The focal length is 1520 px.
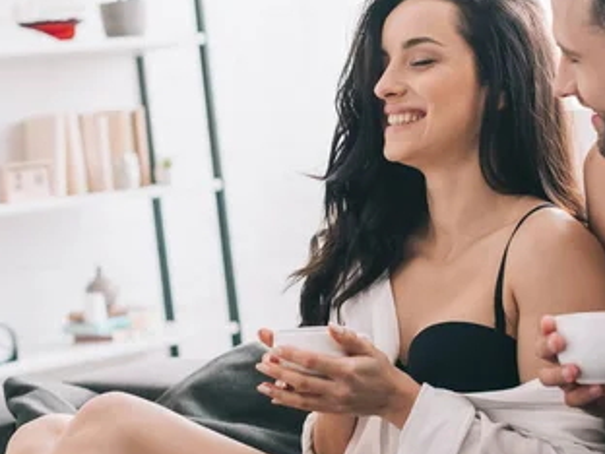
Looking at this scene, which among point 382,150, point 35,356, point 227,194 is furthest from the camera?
point 227,194

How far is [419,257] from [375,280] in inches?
2.8

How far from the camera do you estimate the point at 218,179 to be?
14.8 ft

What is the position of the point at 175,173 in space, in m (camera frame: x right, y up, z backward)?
(-0.40, 0.17, -4.86)

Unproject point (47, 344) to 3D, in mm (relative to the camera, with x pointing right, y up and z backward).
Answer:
(-745, -343, -4459)

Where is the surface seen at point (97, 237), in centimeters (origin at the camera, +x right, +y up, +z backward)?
(-63, -3, -469)

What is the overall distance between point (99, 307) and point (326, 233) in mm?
2101

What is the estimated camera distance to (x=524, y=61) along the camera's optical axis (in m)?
2.08

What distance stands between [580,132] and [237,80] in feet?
7.39

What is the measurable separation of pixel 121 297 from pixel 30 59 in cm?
79

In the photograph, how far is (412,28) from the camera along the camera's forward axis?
2109mm

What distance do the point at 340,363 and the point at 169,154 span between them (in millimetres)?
3173

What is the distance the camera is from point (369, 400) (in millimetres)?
1788

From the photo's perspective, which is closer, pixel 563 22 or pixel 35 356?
pixel 563 22

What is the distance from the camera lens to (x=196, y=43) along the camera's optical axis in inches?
174

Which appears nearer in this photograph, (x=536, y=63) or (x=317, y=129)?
(x=536, y=63)

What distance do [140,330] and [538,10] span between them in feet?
8.02

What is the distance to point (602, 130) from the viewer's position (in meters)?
1.89

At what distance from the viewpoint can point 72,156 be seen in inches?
169

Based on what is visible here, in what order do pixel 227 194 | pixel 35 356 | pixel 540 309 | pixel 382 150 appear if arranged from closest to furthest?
pixel 540 309 → pixel 382 150 → pixel 35 356 → pixel 227 194

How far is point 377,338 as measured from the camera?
210 cm

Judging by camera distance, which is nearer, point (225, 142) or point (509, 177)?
point (509, 177)

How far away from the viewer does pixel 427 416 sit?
5.90 ft
